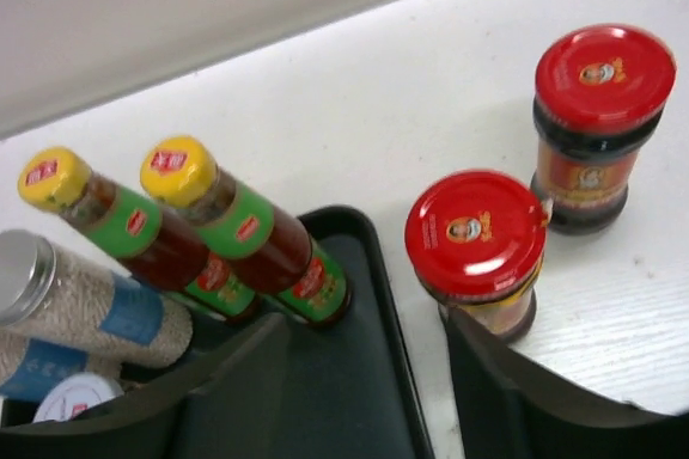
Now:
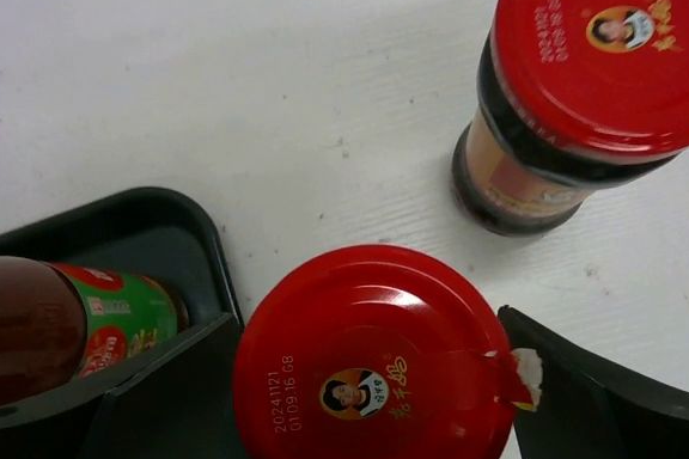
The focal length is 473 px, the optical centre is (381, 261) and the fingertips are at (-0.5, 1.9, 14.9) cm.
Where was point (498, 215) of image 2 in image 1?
[561, 211]
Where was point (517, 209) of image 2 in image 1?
[569, 200]
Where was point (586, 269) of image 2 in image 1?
[634, 259]
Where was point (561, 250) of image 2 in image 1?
[614, 245]
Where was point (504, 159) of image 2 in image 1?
[554, 156]
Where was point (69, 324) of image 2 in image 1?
[305, 252]
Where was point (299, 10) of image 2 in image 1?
[430, 109]
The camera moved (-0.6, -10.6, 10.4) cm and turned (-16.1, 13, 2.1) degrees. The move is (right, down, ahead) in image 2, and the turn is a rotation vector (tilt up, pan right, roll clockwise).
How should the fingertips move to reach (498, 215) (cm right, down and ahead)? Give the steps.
Same point in image 1: (561, 211)
Lens distortion: small
Corrected for the turn = (561, 211) rotated by (16.1, -13, -2.1) degrees = (449, 71)
Parallax in y = 71 - 215 = -144 px
Pixels from centre = 71 - 261 = -190 px
Depth = (focal length * move down - pixels from centre * move ahead) / parallax = (473 * (-10.6) - (-190) * 10.4) / (-144) = (-5013.8 - (-1976)) / (-144) = -3037.8 / (-144) = 21.1 cm
Right of the camera = (x - centre x) * depth / focal length = (498 - 381) * 21.1 / 473 = 5.2 cm
Down from the camera = (y - centre y) * depth / focal length = (215 - 261) * 21.1 / 473 = -2.1 cm
From the fingertips = (right, down, depth) - fingertips = (5.2, -2.1, 21.1) - (-0.5, 1.9, 14.9) = (5.7, -4.0, 6.2) cm
Would closing now pinch that exact spot? no
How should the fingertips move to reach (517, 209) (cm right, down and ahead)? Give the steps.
Same point in image 1: (569, 200)
Lens distortion: small
Corrected for the turn = (569, 200) rotated by (16.1, -13, -2.1) degrees = (458, 59)
Parallax in y = 59 - 209 = -150 px
Pixels from centre = 59 - 261 = -202 px
Depth = (focal length * move down - pixels from centre * move ahead) / parallax = (473 * (-10.6) - (-202) * 10.4) / (-150) = (-5013.8 - (-2100.8)) / (-150) = -2913 / (-150) = 19.4 cm
Right of the camera = (x - centre x) * depth / focal length = (517 - 381) * 19.4 / 473 = 5.6 cm
Down from the camera = (y - centre y) * depth / focal length = (209 - 261) * 19.4 / 473 = -2.1 cm
From the fingertips = (right, down, depth) - fingertips = (5.6, -2.1, 19.4) - (-0.5, 1.9, 14.9) = (6.1, -4.0, 4.5) cm
Would closing now pinch that exact spot? no
